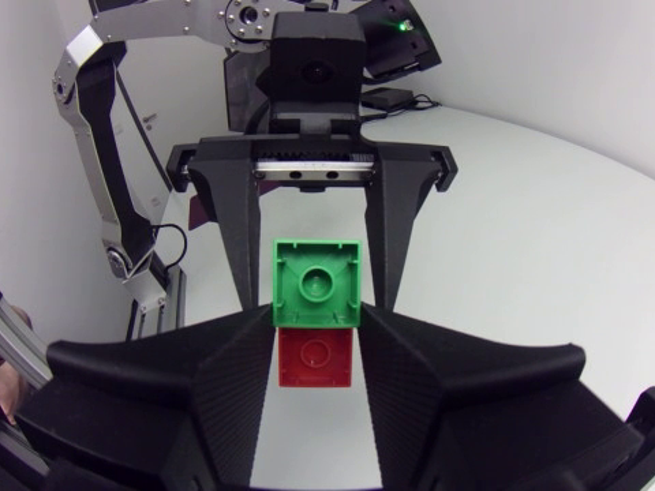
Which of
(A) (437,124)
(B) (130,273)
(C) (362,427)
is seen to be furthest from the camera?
(A) (437,124)

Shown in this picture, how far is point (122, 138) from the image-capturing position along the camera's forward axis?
2205 mm

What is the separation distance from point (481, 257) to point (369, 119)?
0.76 metres

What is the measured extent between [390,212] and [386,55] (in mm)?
121

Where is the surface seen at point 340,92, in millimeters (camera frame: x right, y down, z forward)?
(7, -77, 144)

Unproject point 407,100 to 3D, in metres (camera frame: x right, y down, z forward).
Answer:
(0.286, -0.511, 0.989)

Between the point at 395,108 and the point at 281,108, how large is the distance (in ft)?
3.19

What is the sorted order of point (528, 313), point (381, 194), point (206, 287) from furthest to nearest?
point (206, 287) > point (528, 313) > point (381, 194)

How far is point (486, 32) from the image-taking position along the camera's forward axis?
586mm

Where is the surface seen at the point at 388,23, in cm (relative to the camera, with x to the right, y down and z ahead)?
(4.1, -14.7, 16.5)

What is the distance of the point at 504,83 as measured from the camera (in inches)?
25.42

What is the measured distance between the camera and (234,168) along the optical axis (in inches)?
5.50

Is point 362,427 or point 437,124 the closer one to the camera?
point 362,427

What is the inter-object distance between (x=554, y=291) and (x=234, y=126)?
4.779ft

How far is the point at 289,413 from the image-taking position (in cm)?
28.8

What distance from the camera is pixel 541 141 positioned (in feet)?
1.85

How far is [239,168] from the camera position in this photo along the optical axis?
0.14 m

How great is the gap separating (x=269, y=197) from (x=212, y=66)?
7.520 feet

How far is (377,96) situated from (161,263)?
933mm

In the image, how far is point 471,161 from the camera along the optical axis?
1.916 ft

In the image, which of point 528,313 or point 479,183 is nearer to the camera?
point 528,313

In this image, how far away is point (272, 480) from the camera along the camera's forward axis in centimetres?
22.9
